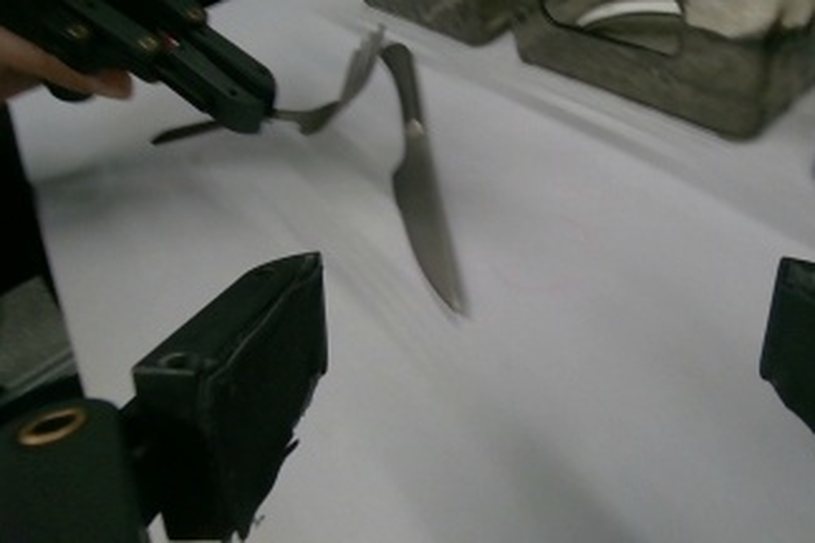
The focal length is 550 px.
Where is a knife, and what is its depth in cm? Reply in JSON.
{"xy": [417, 195], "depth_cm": 25.3}
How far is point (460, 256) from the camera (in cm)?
22.5
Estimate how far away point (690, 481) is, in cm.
15.0
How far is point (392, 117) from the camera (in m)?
0.308
